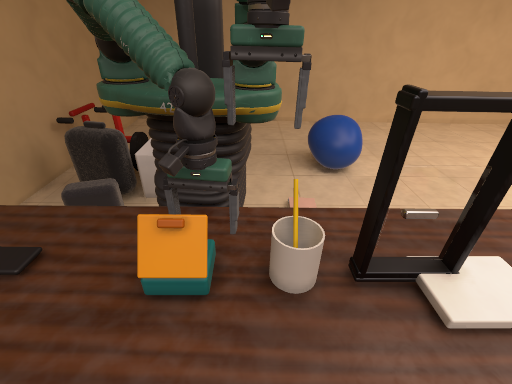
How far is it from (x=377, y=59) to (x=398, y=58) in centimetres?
32.2

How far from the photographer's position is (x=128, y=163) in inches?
84.60

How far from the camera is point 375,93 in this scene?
13.854 ft

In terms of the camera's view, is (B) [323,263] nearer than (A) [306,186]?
Yes

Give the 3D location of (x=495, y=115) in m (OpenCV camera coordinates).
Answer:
(4.132, -1.320, 4.438)

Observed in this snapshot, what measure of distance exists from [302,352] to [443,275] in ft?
1.13

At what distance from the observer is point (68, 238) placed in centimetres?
66.0

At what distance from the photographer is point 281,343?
0.44 m

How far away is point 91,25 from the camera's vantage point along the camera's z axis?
561 mm

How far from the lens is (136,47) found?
380 millimetres

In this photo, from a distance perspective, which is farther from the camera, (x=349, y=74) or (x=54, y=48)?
(x=349, y=74)

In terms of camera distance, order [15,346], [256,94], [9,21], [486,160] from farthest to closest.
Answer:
[486,160], [9,21], [256,94], [15,346]

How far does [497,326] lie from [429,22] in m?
4.72

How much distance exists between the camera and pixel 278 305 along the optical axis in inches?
19.94

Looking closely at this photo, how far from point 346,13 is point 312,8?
0.49 metres

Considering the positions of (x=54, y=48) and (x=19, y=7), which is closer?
(x=19, y=7)

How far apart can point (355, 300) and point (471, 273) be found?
0.26m

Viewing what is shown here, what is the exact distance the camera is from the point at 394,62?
3990 mm

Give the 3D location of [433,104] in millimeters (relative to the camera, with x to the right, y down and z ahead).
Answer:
(249, -123, 361)

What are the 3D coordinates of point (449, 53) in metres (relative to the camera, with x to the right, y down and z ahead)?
(2.962, -2.120, 3.937)

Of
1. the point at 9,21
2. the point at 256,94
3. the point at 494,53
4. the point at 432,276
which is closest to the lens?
the point at 432,276

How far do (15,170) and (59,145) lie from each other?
1.832 ft

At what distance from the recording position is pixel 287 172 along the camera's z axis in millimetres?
2730
